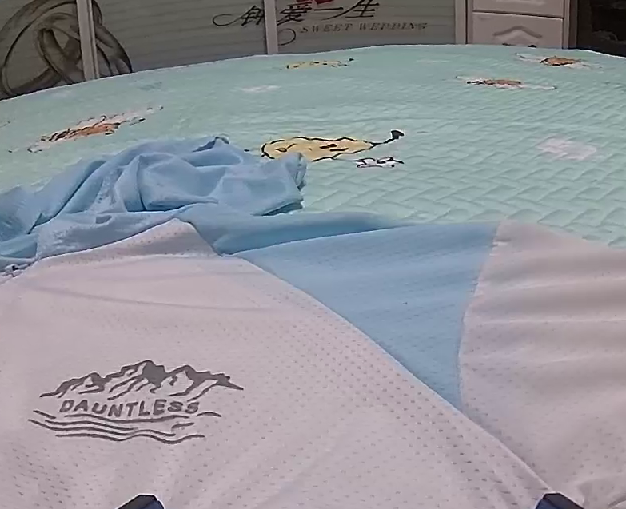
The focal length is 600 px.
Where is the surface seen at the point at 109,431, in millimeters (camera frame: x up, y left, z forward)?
(-50, 61, 162)

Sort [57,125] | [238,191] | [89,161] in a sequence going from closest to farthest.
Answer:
[238,191] → [89,161] → [57,125]

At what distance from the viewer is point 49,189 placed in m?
0.363

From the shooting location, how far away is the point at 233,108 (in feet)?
2.111

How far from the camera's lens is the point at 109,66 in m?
2.027

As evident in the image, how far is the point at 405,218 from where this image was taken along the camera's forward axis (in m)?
0.310

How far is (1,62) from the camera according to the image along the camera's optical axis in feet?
6.419

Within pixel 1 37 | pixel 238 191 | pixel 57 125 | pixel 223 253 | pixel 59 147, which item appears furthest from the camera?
pixel 1 37

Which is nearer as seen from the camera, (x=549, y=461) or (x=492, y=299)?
(x=549, y=461)

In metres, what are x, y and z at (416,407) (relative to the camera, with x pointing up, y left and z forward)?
(-0.042, -0.029, 0.159)

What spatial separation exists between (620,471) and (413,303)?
103 mm

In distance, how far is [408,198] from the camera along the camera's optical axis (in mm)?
341

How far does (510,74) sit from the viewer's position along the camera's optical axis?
0.793 meters

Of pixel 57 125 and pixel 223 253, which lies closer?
pixel 223 253

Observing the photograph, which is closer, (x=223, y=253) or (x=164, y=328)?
(x=164, y=328)

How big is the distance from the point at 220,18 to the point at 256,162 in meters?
1.760

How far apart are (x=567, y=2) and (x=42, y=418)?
2222 mm

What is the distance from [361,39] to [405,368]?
198.7 cm

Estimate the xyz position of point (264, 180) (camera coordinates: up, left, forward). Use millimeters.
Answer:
(44, 29, 353)

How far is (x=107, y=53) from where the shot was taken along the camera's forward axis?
2.004 metres

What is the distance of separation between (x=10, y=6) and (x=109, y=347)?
2.204 meters

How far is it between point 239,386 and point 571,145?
1.262ft

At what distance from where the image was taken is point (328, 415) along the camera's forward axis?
0.161m
